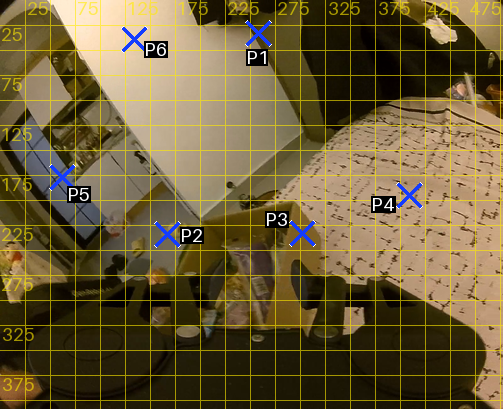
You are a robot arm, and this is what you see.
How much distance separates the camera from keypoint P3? About 0.256 metres
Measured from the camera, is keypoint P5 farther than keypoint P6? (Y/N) Y
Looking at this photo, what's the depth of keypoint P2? About 1.514 metres
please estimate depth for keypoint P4 About 0.288 metres
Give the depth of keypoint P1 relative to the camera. About 1.152 metres
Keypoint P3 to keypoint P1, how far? About 1.409 metres
